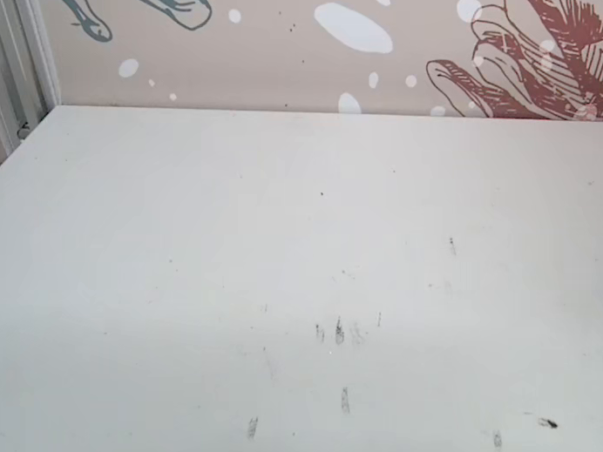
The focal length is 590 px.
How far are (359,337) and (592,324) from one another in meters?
0.115

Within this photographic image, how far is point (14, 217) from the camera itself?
1.199ft

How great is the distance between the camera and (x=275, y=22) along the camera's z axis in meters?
0.469

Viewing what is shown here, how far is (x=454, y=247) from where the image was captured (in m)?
0.327

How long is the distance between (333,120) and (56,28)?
0.789 feet

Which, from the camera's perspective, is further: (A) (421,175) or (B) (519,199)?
(A) (421,175)

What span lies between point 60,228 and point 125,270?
0.060 m

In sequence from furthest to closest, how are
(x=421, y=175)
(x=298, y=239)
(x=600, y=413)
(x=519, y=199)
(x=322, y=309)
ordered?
1. (x=421, y=175)
2. (x=519, y=199)
3. (x=298, y=239)
4. (x=322, y=309)
5. (x=600, y=413)

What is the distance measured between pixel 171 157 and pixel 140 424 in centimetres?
20.4

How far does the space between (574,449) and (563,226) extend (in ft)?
0.480

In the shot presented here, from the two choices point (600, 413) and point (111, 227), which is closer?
point (600, 413)

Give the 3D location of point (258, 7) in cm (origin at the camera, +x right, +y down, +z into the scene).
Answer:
(-3.2, -16.2, 46.5)

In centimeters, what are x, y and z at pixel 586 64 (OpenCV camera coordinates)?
(23.2, -12.3, 45.7)

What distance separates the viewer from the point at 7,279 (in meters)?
0.322

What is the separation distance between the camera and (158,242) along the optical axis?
13.44 inches

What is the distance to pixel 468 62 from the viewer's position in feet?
1.535

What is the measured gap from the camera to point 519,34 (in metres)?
0.453

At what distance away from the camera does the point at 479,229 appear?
339 millimetres

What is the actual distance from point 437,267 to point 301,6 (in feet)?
0.802

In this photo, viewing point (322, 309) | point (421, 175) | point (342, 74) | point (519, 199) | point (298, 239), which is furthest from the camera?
point (342, 74)

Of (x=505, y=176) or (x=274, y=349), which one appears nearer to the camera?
(x=274, y=349)

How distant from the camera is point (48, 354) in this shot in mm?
282

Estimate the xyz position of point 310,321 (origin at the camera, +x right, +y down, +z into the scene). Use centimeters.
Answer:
(0.6, 4.4, 29.0)
